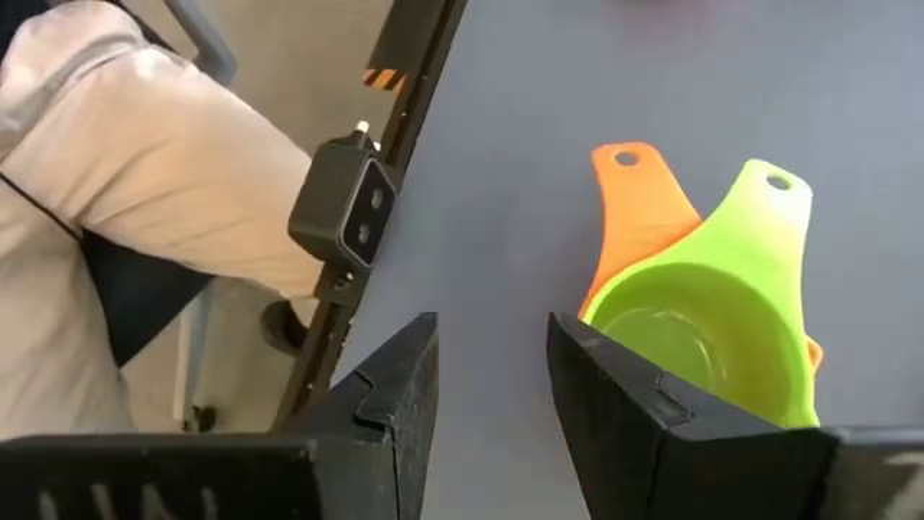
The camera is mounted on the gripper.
Query: To tow the green cup at x=706, y=340 closer to the centre of the photo, which side of it should the rope be tied to, right or left?
Result: Left.
Query: In standard image coordinates, is the x value of the green cup at x=706, y=340 greater than half the image width?
Result: Yes.
Query: Which half, bottom or top, does the orange cup at x=633, y=217 occupy after the frame is given a three-quarter turn clockwise?
Result: Top.
Query: Which edge of the image, left or right, is the orange cup at x=633, y=217 closer to than the gripper is?
Result: Right.
